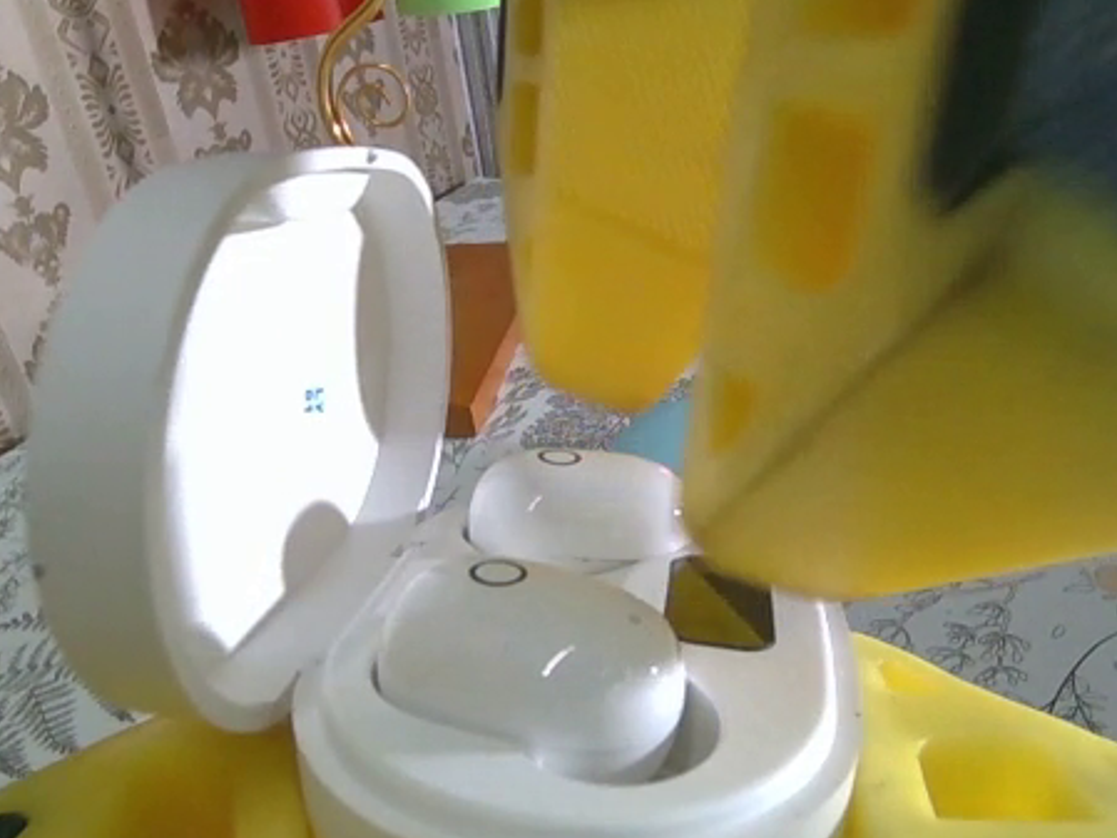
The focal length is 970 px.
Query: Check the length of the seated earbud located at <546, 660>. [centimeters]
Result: 2.1
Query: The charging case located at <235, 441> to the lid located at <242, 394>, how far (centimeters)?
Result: 0.4
